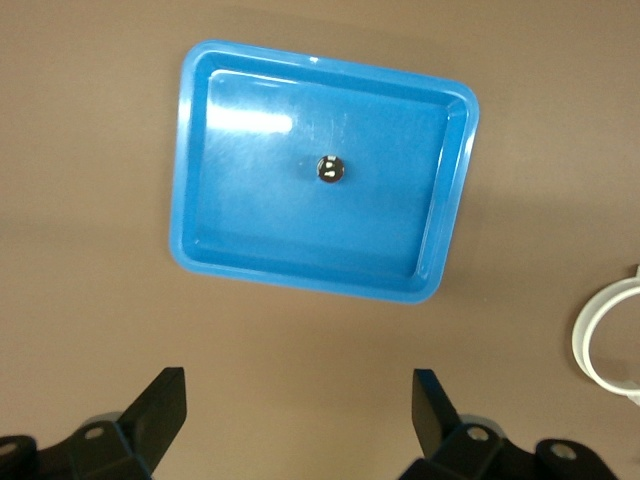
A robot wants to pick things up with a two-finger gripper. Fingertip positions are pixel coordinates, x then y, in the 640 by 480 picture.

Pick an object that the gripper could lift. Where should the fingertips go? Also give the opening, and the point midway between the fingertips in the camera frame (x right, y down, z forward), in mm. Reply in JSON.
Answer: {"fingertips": [[313, 183], [346, 153]], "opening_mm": 51, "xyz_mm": [8, -88, 455]}

